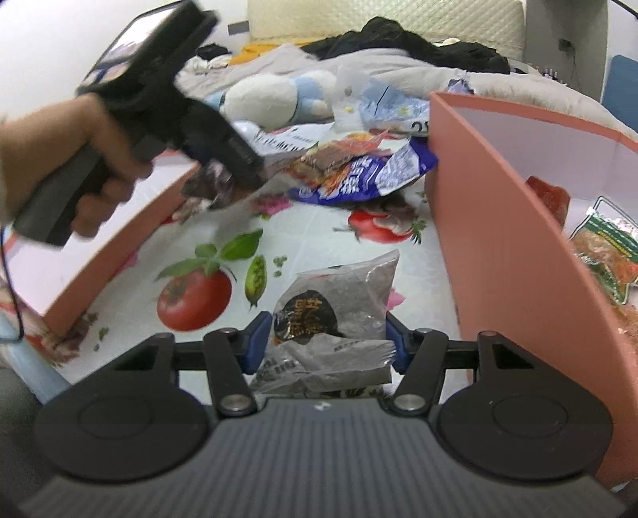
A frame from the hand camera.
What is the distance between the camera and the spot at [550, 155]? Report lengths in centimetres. 28.3 centimetres
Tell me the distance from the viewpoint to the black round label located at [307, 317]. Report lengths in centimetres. 12.9 centimetres
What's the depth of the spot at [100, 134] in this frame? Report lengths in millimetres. 133 millimetres
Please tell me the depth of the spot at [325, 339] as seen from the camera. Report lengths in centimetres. 11.9 centimetres
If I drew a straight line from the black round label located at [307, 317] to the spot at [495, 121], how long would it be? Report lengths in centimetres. 30.8 centimetres
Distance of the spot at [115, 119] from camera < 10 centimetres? No
